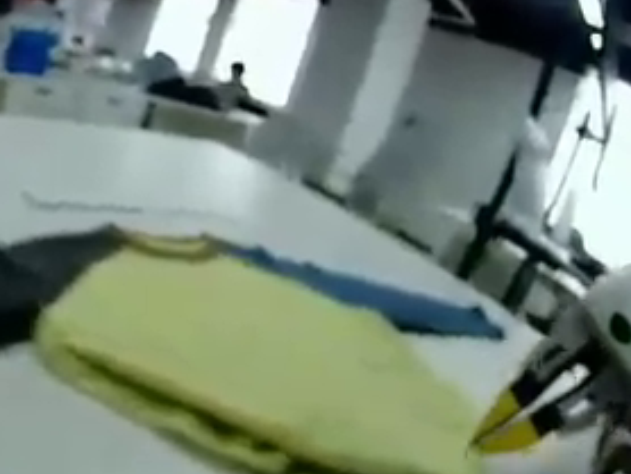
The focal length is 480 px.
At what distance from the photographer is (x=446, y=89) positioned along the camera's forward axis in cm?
490.1

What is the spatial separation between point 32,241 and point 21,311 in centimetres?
14.2

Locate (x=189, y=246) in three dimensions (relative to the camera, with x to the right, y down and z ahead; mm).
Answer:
(-135, 9, 509)

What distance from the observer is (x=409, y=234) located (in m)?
4.872

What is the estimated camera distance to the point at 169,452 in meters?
0.224

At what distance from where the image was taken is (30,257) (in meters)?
0.357

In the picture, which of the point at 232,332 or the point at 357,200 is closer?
the point at 232,332

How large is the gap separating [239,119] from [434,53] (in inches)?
120.54

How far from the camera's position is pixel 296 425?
25.4 cm

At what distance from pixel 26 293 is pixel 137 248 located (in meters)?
0.149

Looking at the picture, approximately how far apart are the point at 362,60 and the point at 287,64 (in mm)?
1489

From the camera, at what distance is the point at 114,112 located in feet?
7.961

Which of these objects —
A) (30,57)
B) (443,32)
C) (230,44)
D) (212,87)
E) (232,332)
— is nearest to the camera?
(232,332)

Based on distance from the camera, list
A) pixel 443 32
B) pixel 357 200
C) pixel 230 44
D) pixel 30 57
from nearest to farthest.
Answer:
pixel 30 57 → pixel 357 200 → pixel 443 32 → pixel 230 44

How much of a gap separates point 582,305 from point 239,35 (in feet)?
20.420

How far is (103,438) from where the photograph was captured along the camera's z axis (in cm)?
21.2

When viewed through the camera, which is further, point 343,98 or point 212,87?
point 343,98

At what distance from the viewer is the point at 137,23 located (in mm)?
6049

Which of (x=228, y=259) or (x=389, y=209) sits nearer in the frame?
(x=228, y=259)

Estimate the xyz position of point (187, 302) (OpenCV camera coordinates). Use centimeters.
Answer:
(-10.5, 5.4, 38.4)

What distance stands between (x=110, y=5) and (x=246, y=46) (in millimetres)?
2060

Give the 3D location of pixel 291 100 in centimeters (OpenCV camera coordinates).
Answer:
(-18.6, -136.0, 469.4)

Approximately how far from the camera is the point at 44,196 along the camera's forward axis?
50.1cm
